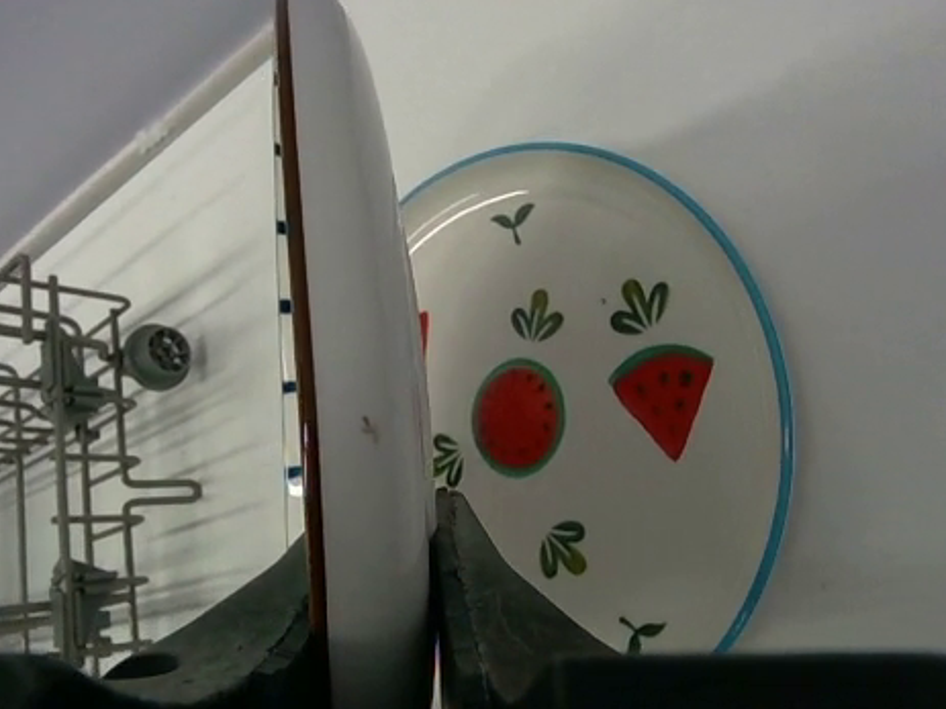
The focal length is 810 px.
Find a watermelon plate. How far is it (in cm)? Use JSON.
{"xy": [630, 381], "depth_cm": 26.2}
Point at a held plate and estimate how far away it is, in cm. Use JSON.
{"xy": [362, 317], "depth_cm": 9.8}
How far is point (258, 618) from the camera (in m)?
0.087
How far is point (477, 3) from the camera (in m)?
0.329
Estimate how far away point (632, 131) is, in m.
0.272
